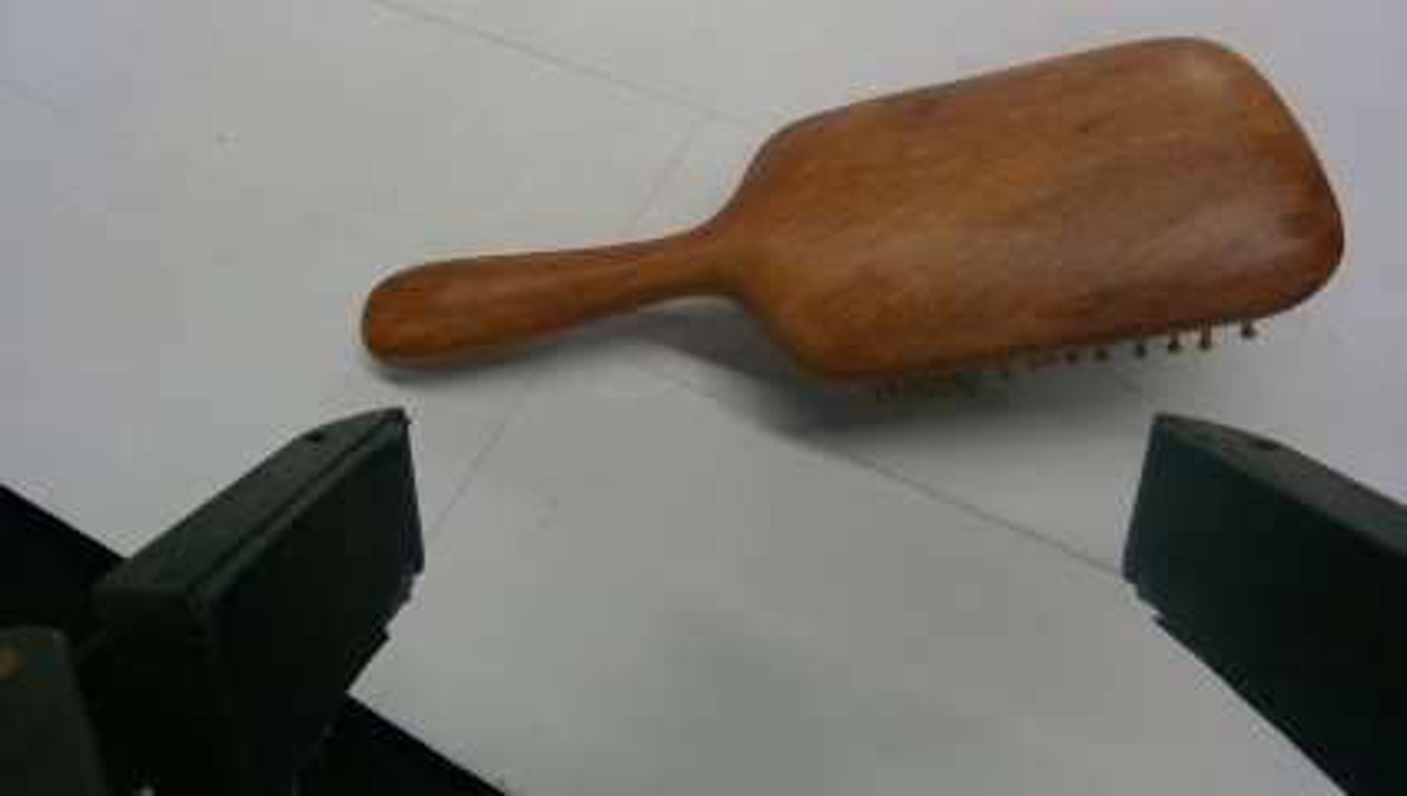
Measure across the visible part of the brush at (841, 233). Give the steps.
Real span ~ 22.9 cm
Edge pixels: (374, 288), (1326, 177)
Apparent span = sqrt((1326 - 374)**2 + (288 - 177)**2) = 958 px
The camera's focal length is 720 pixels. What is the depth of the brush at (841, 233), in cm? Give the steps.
Distance = focal length * real span / apparent span = 720 * 22.9 / 958 = 17.2 cm
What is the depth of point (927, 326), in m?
0.164
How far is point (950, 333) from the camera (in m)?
0.163
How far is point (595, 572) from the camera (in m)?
0.184
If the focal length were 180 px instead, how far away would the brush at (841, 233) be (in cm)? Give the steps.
Distance = focal length * real span / apparent span = 180 * 22.9 / 958 = 4.3 cm
